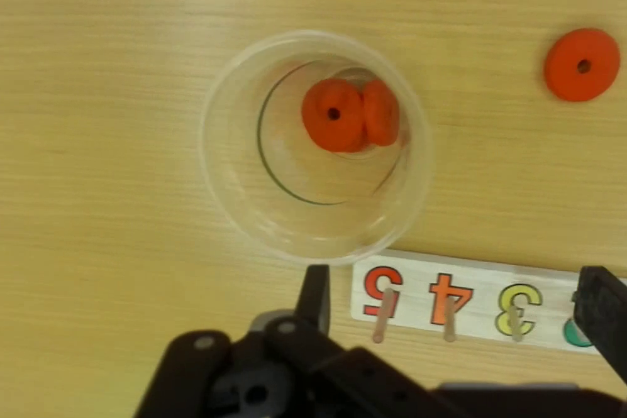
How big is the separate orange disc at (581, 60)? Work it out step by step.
Real size ≈ 3.7 cm
Edges: (579, 28), (585, 100)
Size in the image = √((585 − 579)² + (100 − 28)²) = 72 px
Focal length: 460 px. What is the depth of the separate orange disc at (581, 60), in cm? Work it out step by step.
Distance = focal length × real size ÷ size in the image = 460 × 3.7 ÷ 72 = 23.6 cm
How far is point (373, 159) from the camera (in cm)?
29.1
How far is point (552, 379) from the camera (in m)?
0.338
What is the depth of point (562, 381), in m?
0.336
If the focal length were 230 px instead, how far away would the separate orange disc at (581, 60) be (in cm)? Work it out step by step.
Distance = focal length × real size ÷ size in the image = 230 × 3.7 ÷ 72 = 11.8 cm
